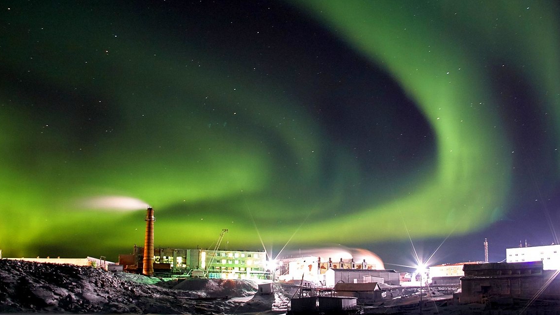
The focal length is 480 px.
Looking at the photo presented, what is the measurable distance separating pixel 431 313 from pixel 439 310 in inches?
106

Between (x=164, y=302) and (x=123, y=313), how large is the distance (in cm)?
1243

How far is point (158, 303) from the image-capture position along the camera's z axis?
7072cm

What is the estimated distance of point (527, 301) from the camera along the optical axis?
7301 centimetres

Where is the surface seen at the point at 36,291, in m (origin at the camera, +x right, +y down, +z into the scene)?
(-31.02, 17.05, 61.77)

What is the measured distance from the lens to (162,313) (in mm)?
65436

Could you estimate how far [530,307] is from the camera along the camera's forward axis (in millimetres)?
69041

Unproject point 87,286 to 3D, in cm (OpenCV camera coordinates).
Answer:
(-2773, 1849, 6971)

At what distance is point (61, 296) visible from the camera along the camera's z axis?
205ft

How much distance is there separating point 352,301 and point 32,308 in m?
41.1

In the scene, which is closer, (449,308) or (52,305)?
(52,305)

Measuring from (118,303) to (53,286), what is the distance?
8.94 m

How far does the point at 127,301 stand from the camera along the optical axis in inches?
2703

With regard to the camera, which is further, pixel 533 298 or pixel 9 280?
pixel 533 298

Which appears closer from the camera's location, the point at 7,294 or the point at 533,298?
the point at 7,294

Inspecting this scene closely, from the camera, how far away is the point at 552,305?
70044 mm

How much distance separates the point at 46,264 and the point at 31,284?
15251 millimetres

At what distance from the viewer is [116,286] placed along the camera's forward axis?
7848 centimetres

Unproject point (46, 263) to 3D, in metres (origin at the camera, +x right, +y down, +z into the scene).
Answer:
(-37.95, 17.18, 79.07)

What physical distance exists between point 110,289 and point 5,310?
18.7m

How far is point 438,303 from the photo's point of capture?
253ft
